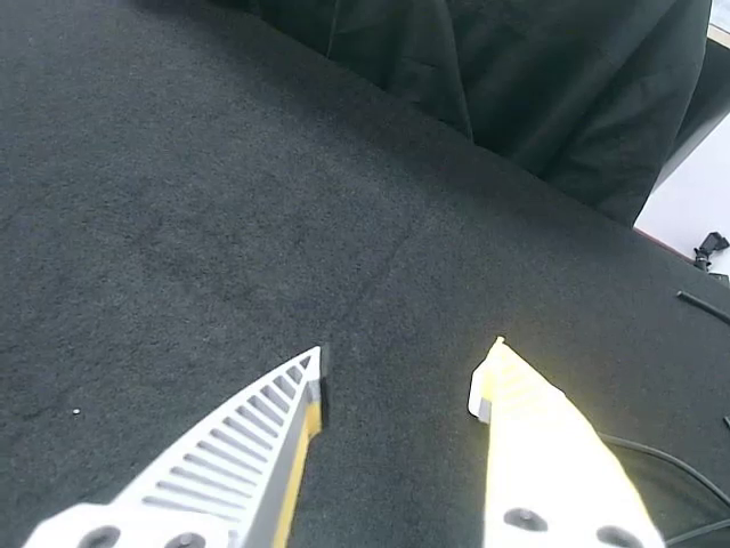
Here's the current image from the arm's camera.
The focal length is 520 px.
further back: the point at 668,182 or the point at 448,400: point at 668,182
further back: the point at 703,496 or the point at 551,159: point at 551,159
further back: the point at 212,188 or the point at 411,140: point at 411,140
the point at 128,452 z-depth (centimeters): 21
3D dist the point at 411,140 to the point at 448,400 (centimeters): 22
